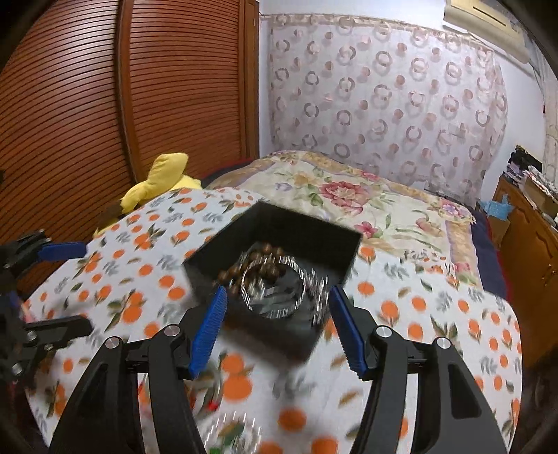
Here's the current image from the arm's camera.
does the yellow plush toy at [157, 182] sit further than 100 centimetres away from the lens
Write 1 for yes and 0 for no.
0
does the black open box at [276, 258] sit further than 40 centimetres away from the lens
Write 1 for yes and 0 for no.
0
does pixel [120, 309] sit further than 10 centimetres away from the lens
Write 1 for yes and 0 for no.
1
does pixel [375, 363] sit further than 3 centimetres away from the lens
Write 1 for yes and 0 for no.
1
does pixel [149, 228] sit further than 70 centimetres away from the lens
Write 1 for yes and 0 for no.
0
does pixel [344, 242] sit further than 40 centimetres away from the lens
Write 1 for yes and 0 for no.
0
